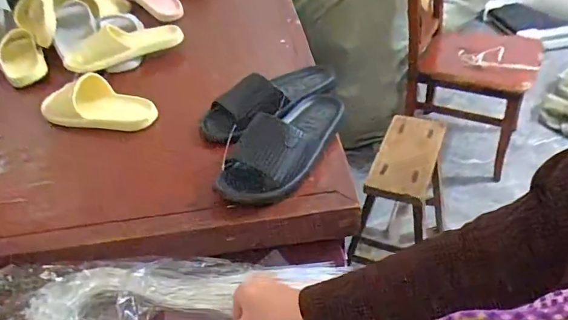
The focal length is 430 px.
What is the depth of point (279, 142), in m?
0.64
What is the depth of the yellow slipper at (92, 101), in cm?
80.3
